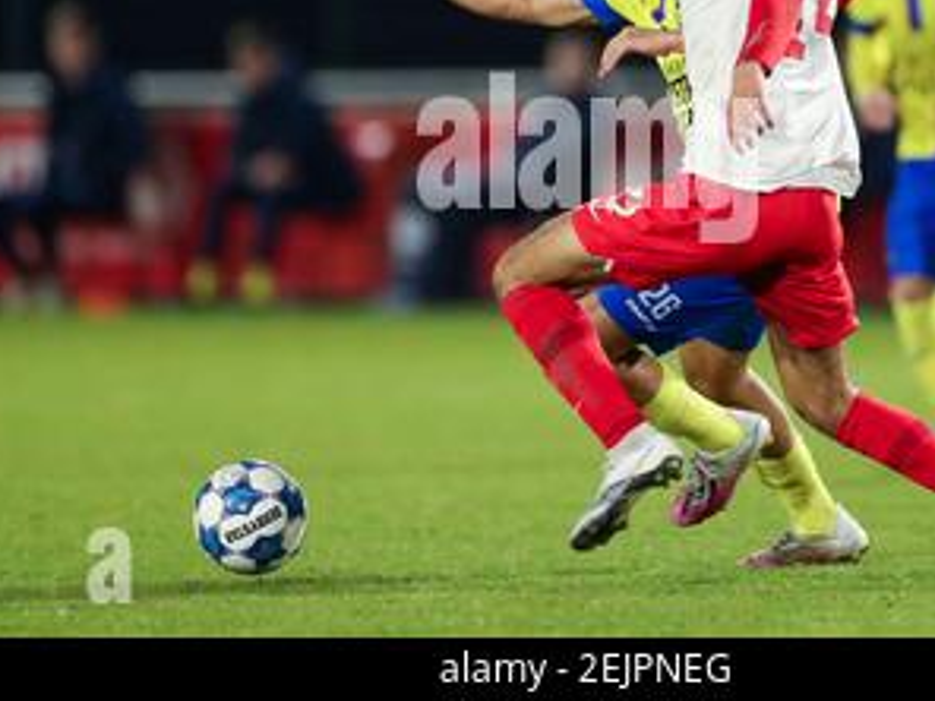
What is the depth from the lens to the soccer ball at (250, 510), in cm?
843.8
